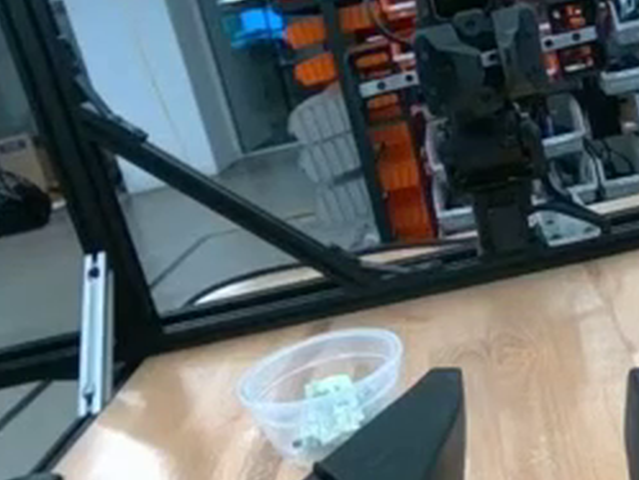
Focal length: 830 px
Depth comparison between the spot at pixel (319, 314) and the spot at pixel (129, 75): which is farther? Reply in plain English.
The spot at pixel (129, 75) is further.
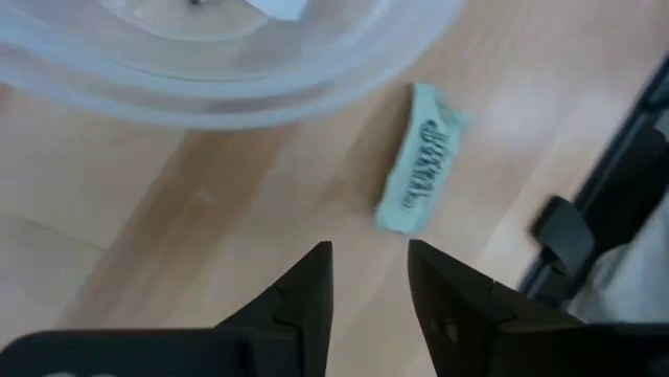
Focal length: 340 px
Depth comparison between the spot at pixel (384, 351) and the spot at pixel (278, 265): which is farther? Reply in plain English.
The spot at pixel (384, 351) is further.
